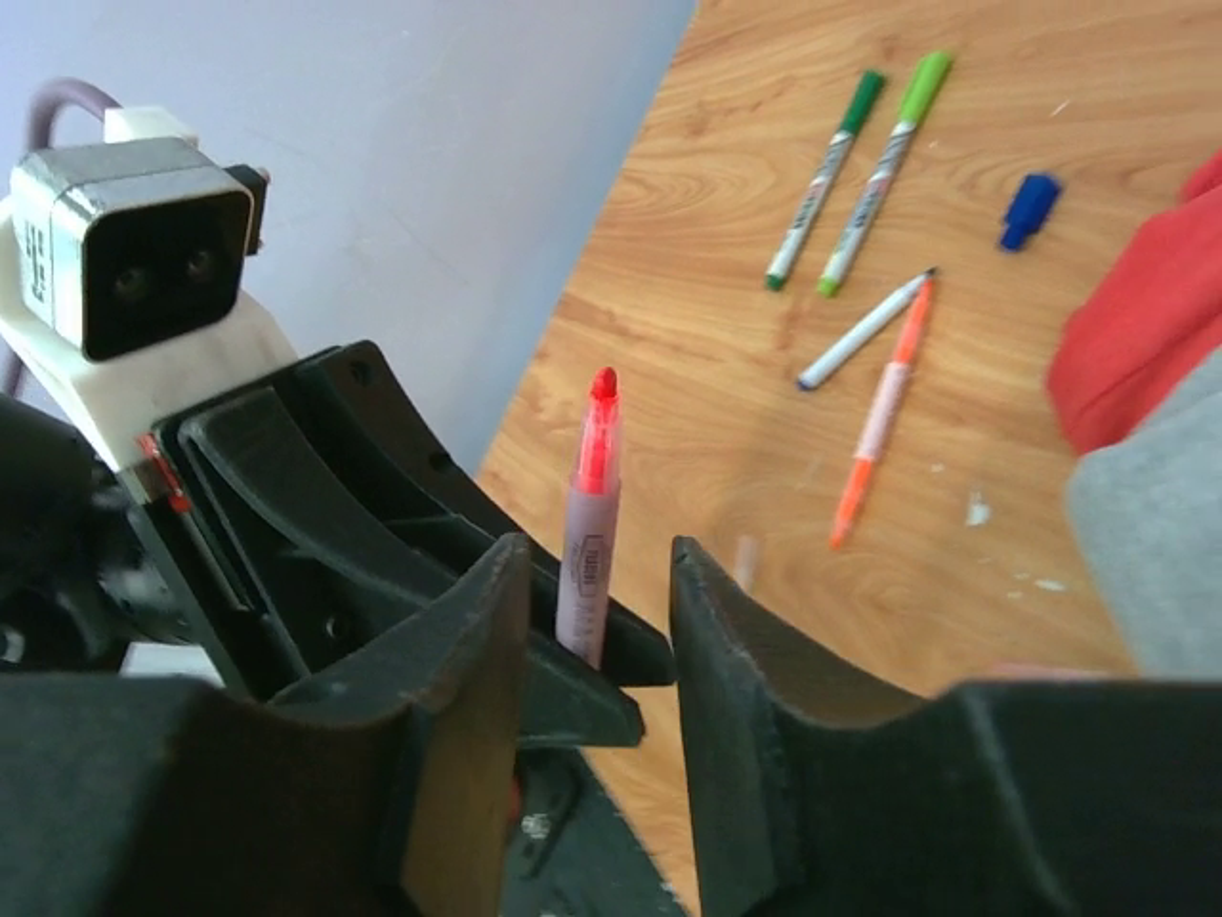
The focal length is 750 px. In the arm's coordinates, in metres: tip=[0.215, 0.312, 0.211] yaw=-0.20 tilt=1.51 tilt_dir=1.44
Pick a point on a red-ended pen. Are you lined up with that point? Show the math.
Red-ended pen: pixel (592, 514)
Where the gripper would land, going straight down: (595, 559)
Offset right in the image ≈ 0.005 m
Offset up in the image ≈ 0.007 m
Image right, in the arm's axes = (cos(yaw), sin(yaw)) = (cos(-0.20), sin(-0.20)) = (0.980, -0.199)
Image up, in the arm's axes = (-sin(yaw), cos(yaw)) = (0.199, 0.980)
Move = offset right × image right + offset up × image up = 0.005 × (0.980, -0.199) + 0.007 × (0.199, 0.980) = (0.006, 0.006) m
Goal = tip + move = (0.215, 0.312) + (0.006, 0.006) = (0.221, 0.318) m
Length of the move = √(0.006² + 0.006²) = 0.008 m
Lined up (within 0.02 m)? 0.008 < 0.02, so yes
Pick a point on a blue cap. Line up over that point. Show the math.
Blue cap: pixel (1037, 195)
Where the gripper would land, going straight down: (595, 559)
Offset right in the image ≈ 0.074 m
Offset up in the image ≈ 0.203 m
Image right, in the arm's axes = (cos(yaw), sin(yaw)) = (cos(-0.20), sin(-0.20)) = (0.980, -0.199)
Image up, in the arm's axes = (-sin(yaw), cos(yaw)) = (0.199, 0.980)
Move = offset right × image right + offset up × image up = 0.074 × (0.980, -0.199) + 0.203 × (0.199, 0.980) = (0.113, 0.184) m
Goal = tip + move = (0.215, 0.312) + (0.113, 0.184) = (0.328, 0.496) m
Length of the move = √(0.113² + 0.184²) = 0.216 m
Lined up already (within 0.02 m)? 0.216 ≥ 0.02, so no
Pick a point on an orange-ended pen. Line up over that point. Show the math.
Orange-ended pen: pixel (888, 392)
Where the gripper would land, going straight down: (595, 559)
Offset right in the image ≈ -0.016 m (as if seen from straight overhead; perspective puts the point's pixel right of the landing spot)
Offset up in the image ≈ 0.154 m
Image right, in the arm's axes = (cos(yaw), sin(yaw)) = (cos(-0.20), sin(-0.20)) = (0.980, -0.199)
Image up, in the arm's axes = (-sin(yaw), cos(yaw)) = (0.199, 0.980)
Move = offset right × image right + offset up × image up = -0.016 × (0.980, -0.199) + 0.154 × (0.199, 0.980) = (0.015, 0.154) m
Goal = tip + move = (0.215, 0.312) + (0.015, 0.154) = (0.230, 0.466) m
Length of the move = √(0.015² + 0.154²) = 0.155 m
Lined up already (within 0.02 m)? 0.155 ≥ 0.02, so no
